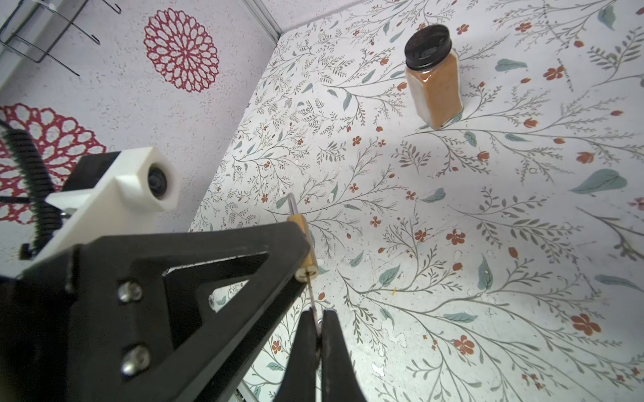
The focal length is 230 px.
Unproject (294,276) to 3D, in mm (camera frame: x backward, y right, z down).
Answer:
(-113, -13, 38)

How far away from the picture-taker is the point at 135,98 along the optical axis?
51.2cm

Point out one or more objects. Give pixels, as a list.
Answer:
- key (311, 294)

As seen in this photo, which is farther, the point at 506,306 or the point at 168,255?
the point at 506,306

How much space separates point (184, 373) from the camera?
6.7cm

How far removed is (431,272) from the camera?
245 millimetres

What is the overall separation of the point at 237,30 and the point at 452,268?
30.36 inches

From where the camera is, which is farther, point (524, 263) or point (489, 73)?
point (489, 73)

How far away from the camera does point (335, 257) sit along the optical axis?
1.037 ft

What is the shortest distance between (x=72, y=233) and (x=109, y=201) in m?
0.022

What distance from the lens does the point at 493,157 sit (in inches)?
9.91

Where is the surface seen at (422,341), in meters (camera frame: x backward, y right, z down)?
(-0.228, 0.104, 0.139)

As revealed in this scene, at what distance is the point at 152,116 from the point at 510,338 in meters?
0.730

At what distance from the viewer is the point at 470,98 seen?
29.0 cm

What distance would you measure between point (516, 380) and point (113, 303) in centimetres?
27.8

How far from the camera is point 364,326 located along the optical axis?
10.38 inches

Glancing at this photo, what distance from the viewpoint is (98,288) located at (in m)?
0.074

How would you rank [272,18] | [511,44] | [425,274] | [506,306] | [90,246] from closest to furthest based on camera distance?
[90,246]
[506,306]
[425,274]
[511,44]
[272,18]
